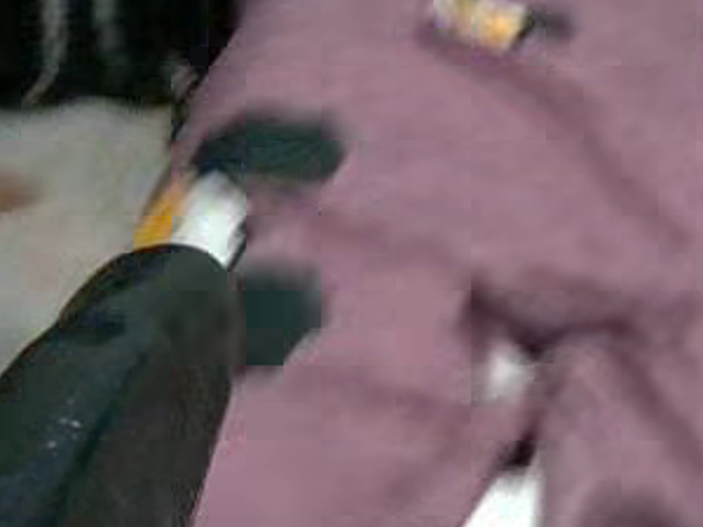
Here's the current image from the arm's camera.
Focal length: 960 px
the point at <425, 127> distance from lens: 59.6 centimetres
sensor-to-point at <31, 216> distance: 114.2 centimetres
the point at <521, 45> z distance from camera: 72.4 centimetres
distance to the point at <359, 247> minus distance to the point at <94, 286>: 39.5 centimetres
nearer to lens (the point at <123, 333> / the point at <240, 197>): the point at <123, 333>
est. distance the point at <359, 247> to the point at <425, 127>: 14.2 centimetres
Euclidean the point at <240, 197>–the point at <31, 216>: 69.4 centimetres
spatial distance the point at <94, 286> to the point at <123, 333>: 1.2 centimetres
